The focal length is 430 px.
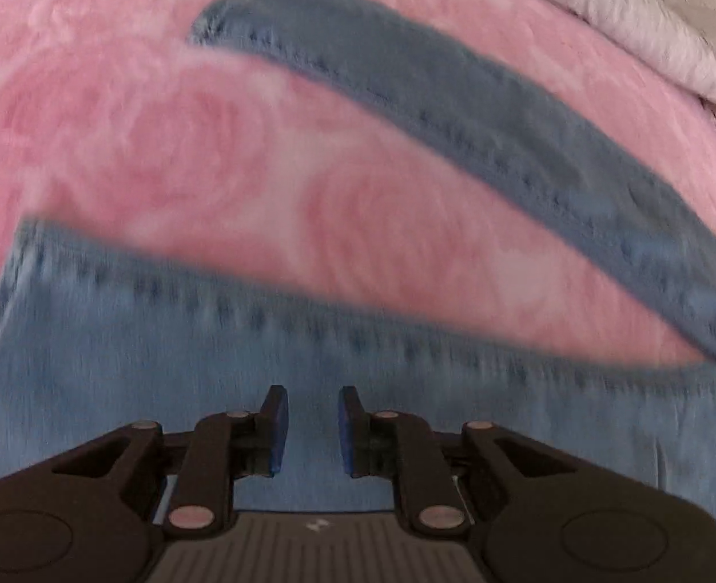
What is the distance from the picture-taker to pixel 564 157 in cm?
32.8

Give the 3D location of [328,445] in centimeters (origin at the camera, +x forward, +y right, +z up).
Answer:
(18.8, -1.3, -7.0)

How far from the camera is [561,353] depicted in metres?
0.262

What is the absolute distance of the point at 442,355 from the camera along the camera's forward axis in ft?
0.746

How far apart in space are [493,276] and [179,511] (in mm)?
244

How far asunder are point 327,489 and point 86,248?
166mm

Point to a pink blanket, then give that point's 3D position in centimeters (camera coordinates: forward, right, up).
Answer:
[154, 144], at (22.9, -12.1, 9.0)

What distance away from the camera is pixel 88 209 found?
200 mm

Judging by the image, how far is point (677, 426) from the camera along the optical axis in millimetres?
264

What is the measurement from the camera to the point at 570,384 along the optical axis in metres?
0.248

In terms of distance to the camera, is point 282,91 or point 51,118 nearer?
point 51,118

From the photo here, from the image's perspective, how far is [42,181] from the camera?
0.196 metres

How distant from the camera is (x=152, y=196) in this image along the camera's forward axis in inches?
8.50

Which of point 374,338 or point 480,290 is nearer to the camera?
point 374,338

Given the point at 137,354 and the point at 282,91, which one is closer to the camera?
the point at 137,354

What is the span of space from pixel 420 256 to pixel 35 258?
0.216m

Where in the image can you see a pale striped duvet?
(668, 13)

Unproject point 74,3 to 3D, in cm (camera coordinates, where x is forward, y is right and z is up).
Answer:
(25.5, -24.6, 26.1)

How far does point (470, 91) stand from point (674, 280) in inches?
9.92
